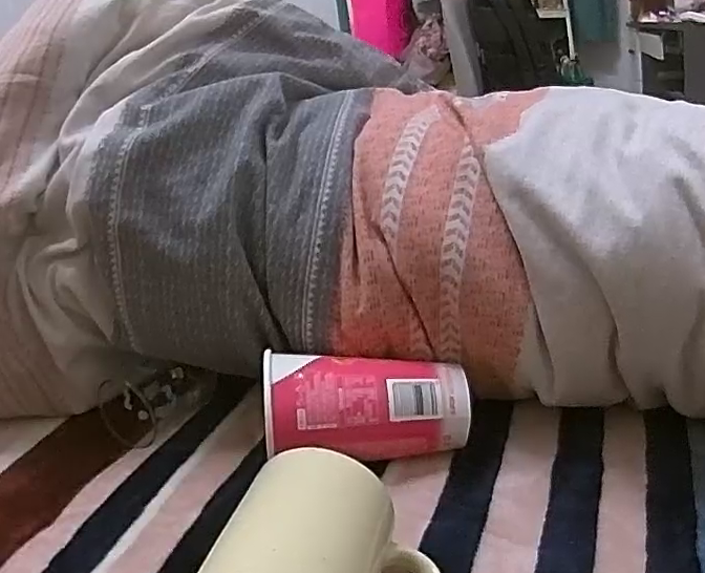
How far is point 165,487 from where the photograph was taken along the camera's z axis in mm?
404

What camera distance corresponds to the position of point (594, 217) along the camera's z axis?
34.2cm

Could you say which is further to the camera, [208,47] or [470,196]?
[208,47]

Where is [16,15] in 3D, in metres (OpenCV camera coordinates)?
(-1.576, -1.461, 2.727)

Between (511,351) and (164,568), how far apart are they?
245 mm

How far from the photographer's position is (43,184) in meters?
0.437

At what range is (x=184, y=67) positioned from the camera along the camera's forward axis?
1.554ft

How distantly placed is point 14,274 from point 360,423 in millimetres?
277

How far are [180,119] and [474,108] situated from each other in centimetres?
19.6

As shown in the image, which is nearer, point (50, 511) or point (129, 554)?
point (129, 554)

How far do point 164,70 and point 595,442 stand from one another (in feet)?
1.355

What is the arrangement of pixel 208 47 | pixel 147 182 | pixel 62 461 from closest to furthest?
pixel 147 182 → pixel 62 461 → pixel 208 47

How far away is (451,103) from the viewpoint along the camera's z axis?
455 millimetres

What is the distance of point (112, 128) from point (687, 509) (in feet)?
1.466

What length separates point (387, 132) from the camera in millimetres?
437

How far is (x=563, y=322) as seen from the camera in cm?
37.1

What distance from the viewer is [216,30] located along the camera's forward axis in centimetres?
49.4

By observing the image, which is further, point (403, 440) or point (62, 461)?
point (62, 461)

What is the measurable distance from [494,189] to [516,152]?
0.028m

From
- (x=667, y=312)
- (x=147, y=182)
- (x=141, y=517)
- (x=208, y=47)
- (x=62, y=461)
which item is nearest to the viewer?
(x=667, y=312)

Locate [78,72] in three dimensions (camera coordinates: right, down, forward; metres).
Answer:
(-0.208, -0.181, 0.465)

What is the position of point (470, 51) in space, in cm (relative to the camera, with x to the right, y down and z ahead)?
(41.5, -83.0, 213.0)

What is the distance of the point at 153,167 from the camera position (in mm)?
409
